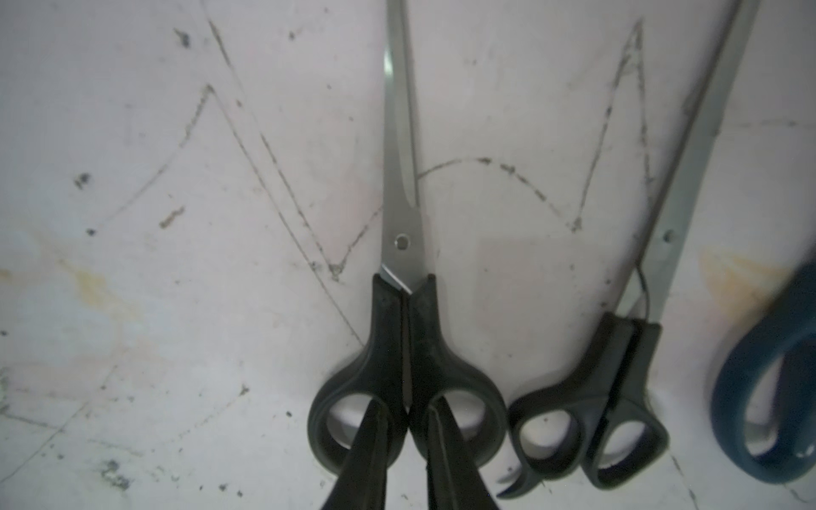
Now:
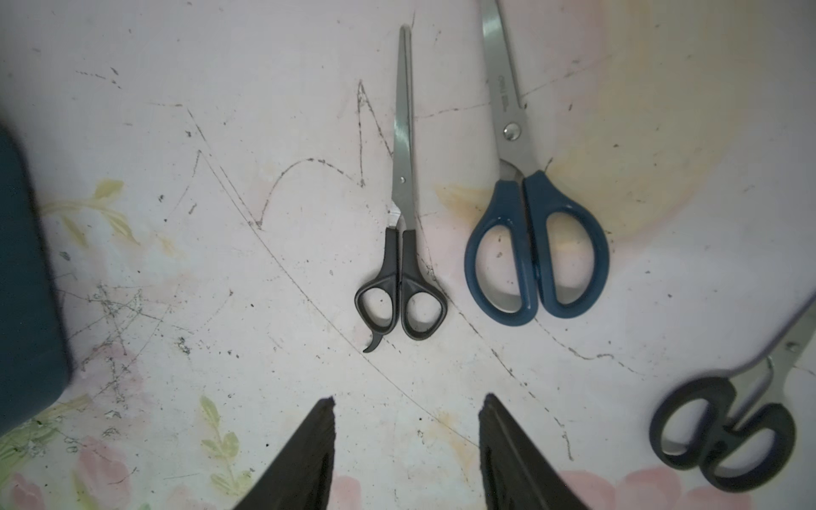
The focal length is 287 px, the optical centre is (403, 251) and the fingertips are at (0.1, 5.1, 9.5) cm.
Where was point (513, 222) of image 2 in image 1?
out of view
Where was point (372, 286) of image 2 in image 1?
[557, 407]
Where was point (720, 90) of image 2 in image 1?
out of view
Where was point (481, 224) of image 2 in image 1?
[772, 329]
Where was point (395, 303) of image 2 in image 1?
[592, 436]
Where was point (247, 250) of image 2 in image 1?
[299, 317]
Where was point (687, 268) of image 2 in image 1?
out of view
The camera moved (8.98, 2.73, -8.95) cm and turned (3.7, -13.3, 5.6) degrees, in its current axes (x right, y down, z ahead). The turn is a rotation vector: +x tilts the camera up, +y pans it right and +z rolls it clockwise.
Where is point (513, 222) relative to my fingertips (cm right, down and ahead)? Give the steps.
In image 1: out of view, so can't triangulate
Depth ~ 13.8 cm
Right of the camera = (x - centre x) * depth / focal length = (513 - 403) * 13.8 / 287 = 5.3 cm
Down from the camera = (y - centre y) * depth / focal length = (222 - 251) * 13.8 / 287 = -1.4 cm
Offset = (right, down, depth) - fingertips = (5.3, -1.4, 13.8) - (0.1, 5.1, 9.5) = (5.2, -6.5, 4.3) cm
Would closing now pinch that exact spot? no
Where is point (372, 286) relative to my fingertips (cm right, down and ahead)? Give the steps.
In image 1: (557, 407)
Lens distortion: small
Corrected for the turn = (557, 407) rotated by (-3.7, 13.3, -5.6) degrees = (687, 441)
Shift in x = 687 - 372 = 315 px
Pixels from centre = 687 - 403 = 284 px
Depth = (focal length * move right - pixels from centre * move ahead) / shift = (287 * 8.98 - 284 * (-8.95)) / 315 = (2577.26 - (-2541.8)) / 315 = 5119.06 / 315 = 16.3 cm
Right of the camera = (x - centre x) * depth / focal length = (372 - 403) * 16.3 / 287 = -1.8 cm
Down from the camera = (y - centre y) * depth / focal length = (286 - 251) * 16.3 / 287 = 2.0 cm
Offset = (right, down, depth) - fingertips = (-1.8, 2.0, 16.3) - (0.1, 5.1, 9.5) = (-1.9, -3.1, 6.8) cm
Would closing now pinch that exact spot? no
